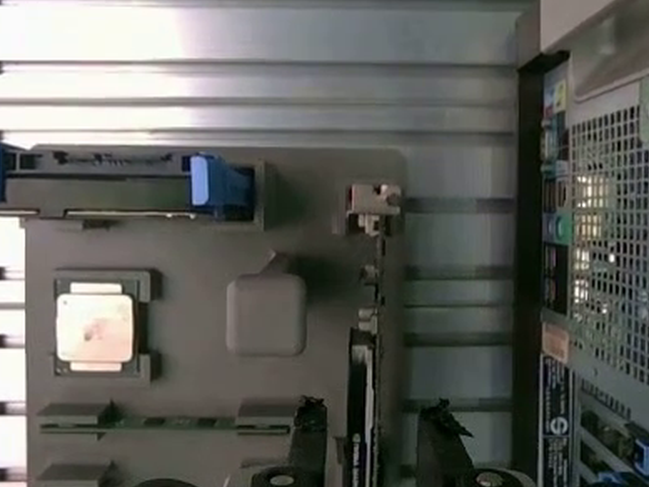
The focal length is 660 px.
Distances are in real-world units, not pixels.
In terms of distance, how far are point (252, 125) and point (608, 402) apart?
0.786 feet

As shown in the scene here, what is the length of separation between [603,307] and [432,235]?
11.8 cm

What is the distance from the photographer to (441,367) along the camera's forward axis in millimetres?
393

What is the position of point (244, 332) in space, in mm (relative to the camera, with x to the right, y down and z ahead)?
(-29, 33, 244)

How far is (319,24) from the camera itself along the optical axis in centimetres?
38.2

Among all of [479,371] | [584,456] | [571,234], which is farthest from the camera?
[479,371]

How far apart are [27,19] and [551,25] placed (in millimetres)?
293

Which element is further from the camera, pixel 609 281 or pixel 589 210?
pixel 589 210

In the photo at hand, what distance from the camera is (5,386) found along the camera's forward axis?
392mm

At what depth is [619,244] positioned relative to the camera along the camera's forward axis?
0.28 m

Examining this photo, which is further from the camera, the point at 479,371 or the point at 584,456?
the point at 479,371

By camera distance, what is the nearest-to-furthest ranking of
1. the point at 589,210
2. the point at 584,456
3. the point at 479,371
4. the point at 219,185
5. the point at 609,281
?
the point at 219,185 → the point at 609,281 → the point at 589,210 → the point at 584,456 → the point at 479,371

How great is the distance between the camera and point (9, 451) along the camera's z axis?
39.3cm

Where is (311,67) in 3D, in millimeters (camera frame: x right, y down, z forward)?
(-8, -104, 384)

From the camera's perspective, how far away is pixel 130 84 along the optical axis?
38.5 cm

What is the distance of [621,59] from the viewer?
0.27 metres

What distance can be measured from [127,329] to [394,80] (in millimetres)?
208

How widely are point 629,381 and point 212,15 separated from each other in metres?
0.29

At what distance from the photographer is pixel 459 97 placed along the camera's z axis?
1.262 feet

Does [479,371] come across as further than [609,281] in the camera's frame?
Yes

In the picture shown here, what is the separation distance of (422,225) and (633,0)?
0.590 ft

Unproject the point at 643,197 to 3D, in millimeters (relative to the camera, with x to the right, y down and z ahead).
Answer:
(126, -18, 255)

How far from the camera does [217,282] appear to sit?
38.3 centimetres
